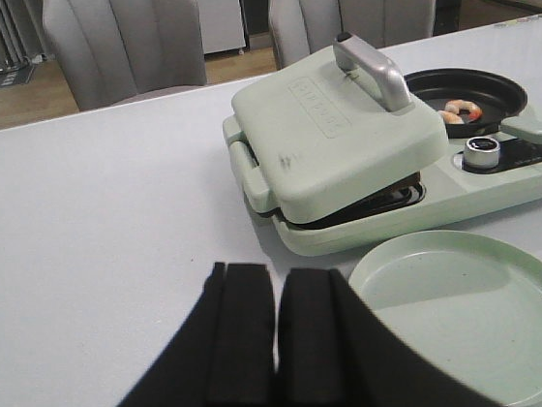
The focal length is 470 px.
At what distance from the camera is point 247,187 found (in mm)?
461

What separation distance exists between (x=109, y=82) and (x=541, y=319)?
154.0 cm

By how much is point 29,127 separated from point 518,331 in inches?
31.28

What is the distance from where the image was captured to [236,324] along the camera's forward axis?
3.59 inches

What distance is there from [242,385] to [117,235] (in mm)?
505

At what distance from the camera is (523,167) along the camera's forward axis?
46.5cm

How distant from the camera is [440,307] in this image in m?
0.407

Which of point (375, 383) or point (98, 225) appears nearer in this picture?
point (375, 383)

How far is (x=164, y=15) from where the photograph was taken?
159.2 cm

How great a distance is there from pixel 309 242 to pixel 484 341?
161 mm

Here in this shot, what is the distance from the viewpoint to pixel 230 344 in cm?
8.6

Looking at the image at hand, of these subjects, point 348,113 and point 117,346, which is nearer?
point 117,346

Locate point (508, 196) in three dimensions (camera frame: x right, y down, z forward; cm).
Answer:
(23.3, -0.7, 46.2)

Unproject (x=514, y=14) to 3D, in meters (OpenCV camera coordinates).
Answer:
(0.825, -0.641, 1.578)

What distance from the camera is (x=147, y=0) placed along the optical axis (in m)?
1.580

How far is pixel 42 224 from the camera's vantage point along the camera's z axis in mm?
590

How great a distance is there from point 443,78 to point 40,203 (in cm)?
55.9

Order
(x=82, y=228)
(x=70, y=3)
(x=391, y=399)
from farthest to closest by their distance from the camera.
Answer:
(x=70, y=3) → (x=82, y=228) → (x=391, y=399)

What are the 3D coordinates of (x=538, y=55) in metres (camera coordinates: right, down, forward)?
(0.483, -0.266, 0.842)

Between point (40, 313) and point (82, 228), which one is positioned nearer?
point (40, 313)

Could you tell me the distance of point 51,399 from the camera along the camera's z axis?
38.7 cm

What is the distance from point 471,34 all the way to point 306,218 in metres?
0.767

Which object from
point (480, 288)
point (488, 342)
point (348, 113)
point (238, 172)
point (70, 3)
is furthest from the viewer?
point (70, 3)
